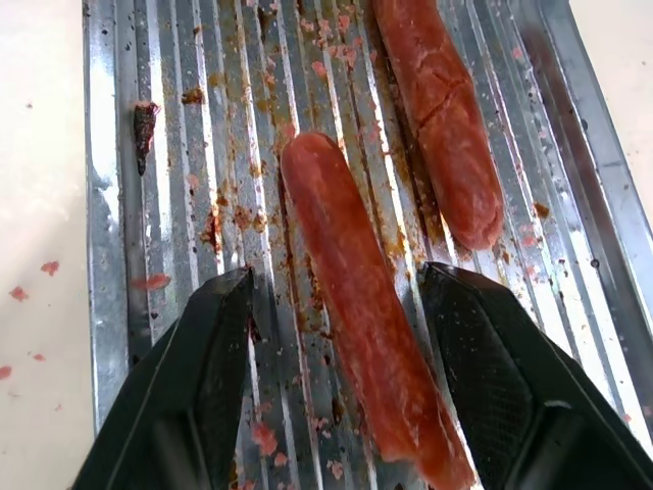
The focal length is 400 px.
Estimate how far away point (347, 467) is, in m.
0.096
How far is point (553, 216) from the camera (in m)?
0.117
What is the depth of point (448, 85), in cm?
11.2
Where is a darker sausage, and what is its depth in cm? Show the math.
Pixel: (438, 112)
Opposite edges: (412, 130), (478, 109)
Size in the image = √((478 - 412)² + (130 - 109)²) = 69 px
True size ≈ 1.9 cm
Depth = focal length × true size / size in the image = 400 × 1.9 / 69 = 11.0 cm
